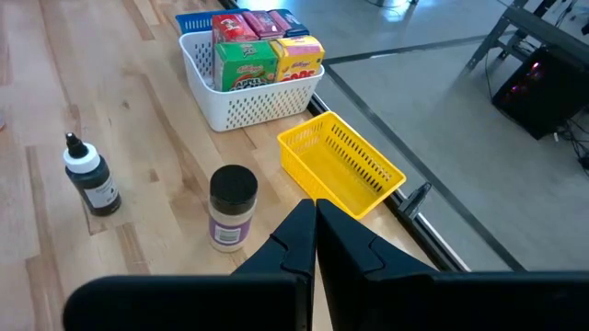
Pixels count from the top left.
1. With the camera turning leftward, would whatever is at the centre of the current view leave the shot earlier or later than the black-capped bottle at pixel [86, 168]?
Earlier
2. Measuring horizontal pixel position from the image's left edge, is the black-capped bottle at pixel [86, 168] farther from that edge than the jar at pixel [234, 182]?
No
